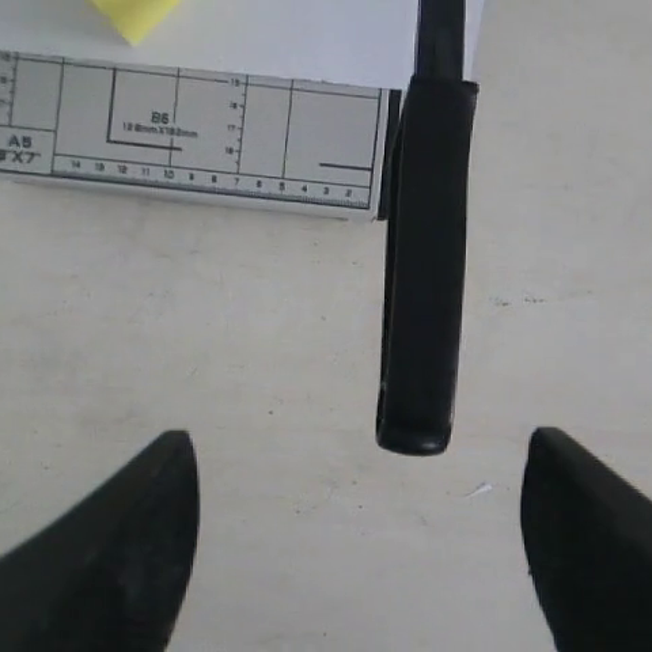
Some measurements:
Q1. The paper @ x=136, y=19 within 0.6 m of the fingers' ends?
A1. yes

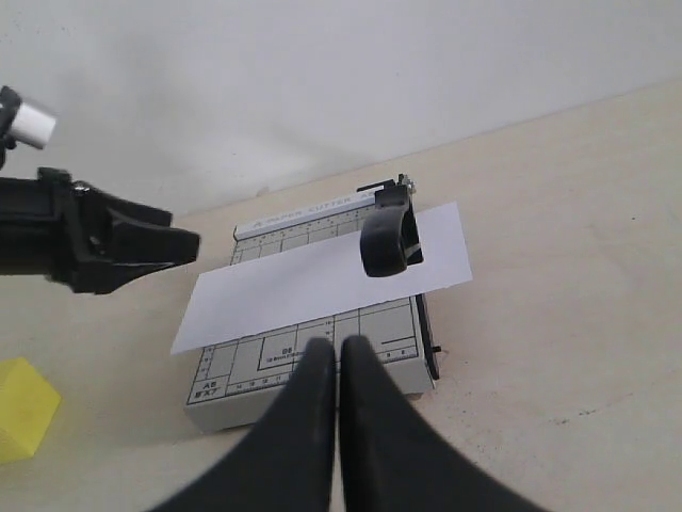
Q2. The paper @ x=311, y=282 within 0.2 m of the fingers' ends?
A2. no

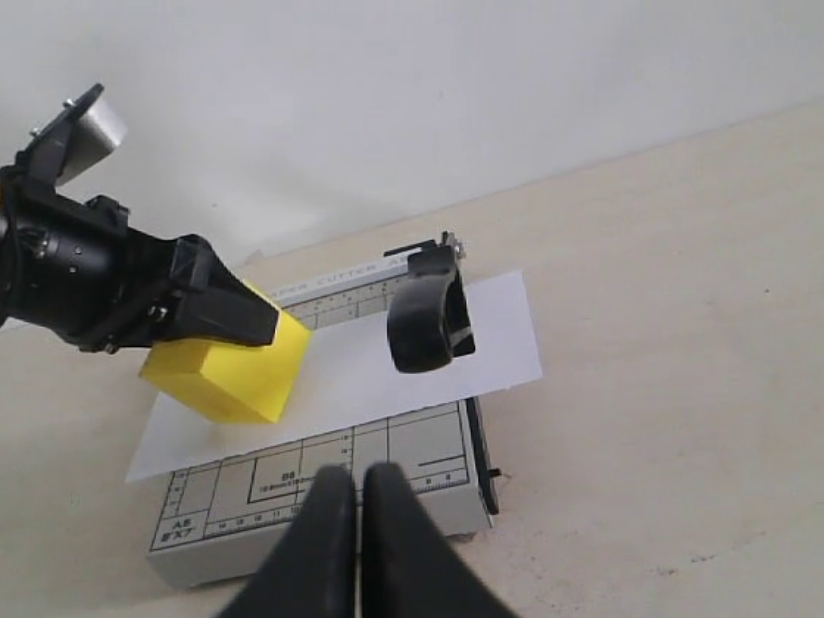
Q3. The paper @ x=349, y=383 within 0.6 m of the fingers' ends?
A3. yes

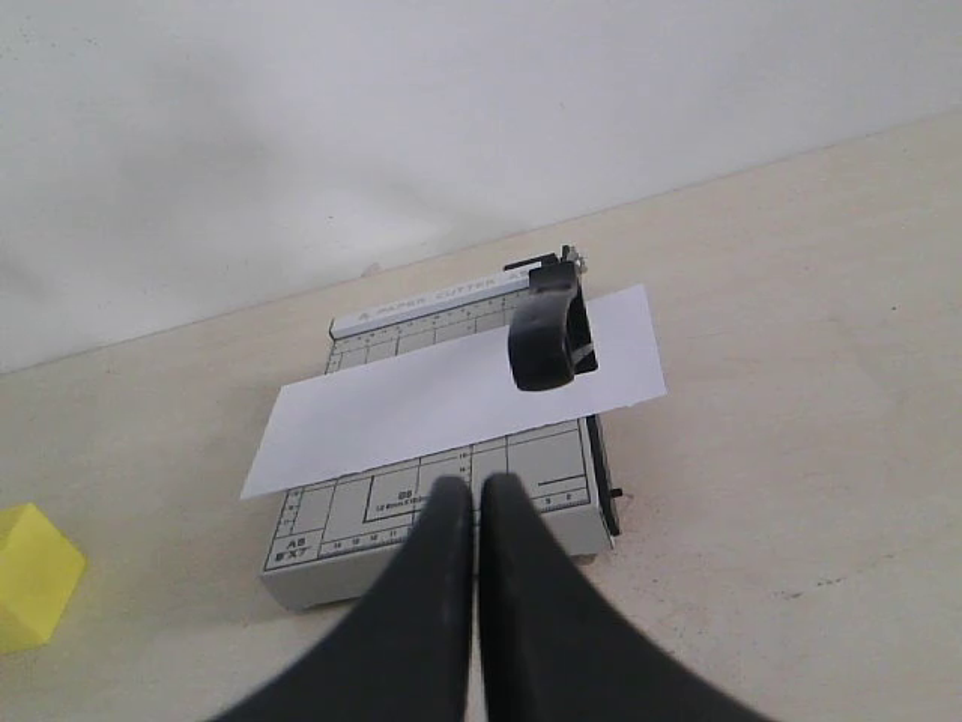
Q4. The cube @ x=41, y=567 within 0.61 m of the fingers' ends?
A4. yes

